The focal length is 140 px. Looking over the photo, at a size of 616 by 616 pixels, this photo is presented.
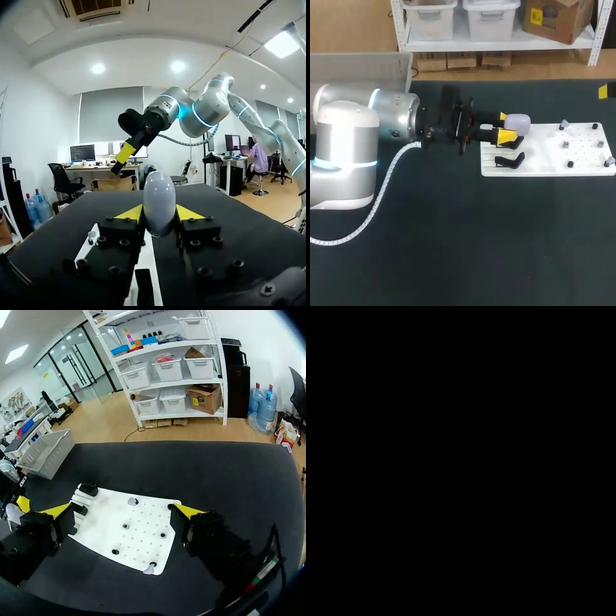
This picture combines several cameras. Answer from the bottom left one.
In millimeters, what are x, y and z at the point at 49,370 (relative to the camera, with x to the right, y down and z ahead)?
(-3175, -3081, 2599)

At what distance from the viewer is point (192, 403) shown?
1461 millimetres

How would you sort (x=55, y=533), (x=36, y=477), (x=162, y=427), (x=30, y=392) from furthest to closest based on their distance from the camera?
1. (x=30, y=392)
2. (x=162, y=427)
3. (x=36, y=477)
4. (x=55, y=533)

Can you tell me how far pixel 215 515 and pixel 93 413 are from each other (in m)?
3.157

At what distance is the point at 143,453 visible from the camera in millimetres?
399

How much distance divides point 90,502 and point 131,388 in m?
1.382

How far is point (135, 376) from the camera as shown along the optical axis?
1.182 m

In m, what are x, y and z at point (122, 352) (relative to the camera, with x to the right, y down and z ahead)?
(-0.258, -1.196, 1.067)

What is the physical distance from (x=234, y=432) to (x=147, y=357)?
1418 mm

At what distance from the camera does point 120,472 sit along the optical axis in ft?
1.220

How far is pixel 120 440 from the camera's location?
69.27 inches

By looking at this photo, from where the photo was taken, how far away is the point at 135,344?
3.354ft

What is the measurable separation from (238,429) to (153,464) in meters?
1.509

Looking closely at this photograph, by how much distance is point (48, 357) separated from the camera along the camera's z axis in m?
2.244

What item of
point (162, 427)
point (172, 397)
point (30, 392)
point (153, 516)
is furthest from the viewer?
point (30, 392)

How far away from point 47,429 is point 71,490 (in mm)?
1708

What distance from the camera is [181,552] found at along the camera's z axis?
0.682 ft

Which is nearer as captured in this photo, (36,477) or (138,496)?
(138,496)

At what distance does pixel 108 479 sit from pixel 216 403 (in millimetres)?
1496

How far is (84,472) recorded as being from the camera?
0.405 m

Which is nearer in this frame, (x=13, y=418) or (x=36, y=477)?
(x=36, y=477)

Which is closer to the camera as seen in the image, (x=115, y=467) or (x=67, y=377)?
(x=115, y=467)

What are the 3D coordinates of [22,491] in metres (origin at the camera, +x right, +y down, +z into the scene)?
(-0.288, 0.072, 0.192)
